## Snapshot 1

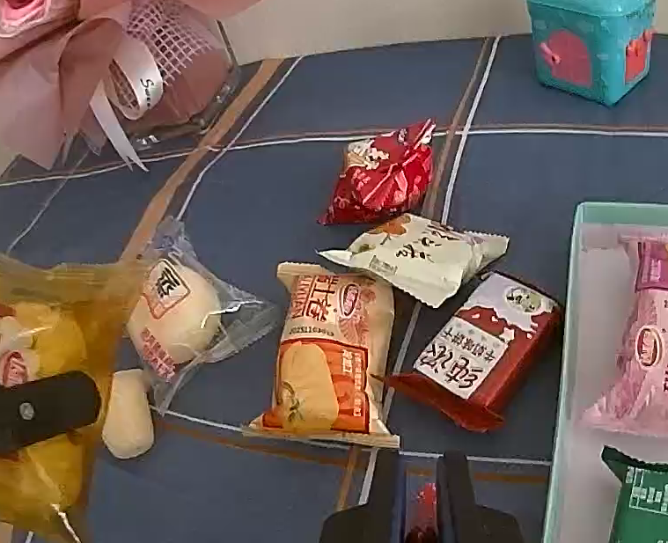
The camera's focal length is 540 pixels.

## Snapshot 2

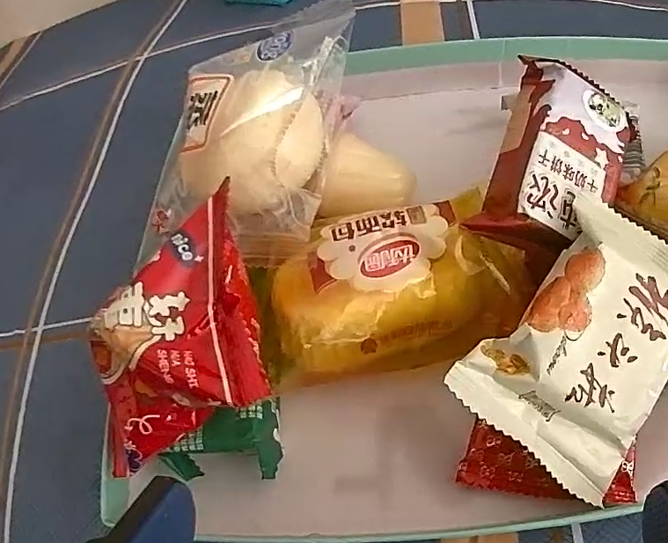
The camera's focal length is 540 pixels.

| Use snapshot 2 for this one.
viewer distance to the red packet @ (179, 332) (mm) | 145 |
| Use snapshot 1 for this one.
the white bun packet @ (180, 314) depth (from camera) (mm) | 277 |
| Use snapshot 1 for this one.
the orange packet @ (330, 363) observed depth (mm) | 231 |
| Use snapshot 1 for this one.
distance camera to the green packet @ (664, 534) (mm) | 143 |
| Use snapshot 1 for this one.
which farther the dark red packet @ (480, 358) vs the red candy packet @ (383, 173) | red candy packet |
